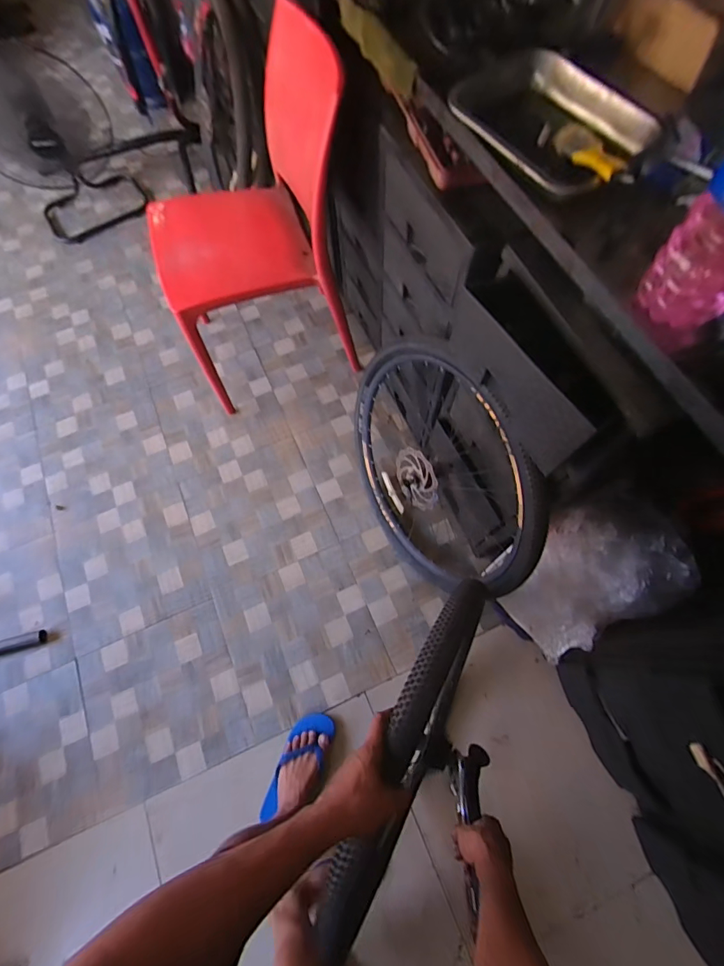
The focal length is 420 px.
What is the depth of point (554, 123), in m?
0.545
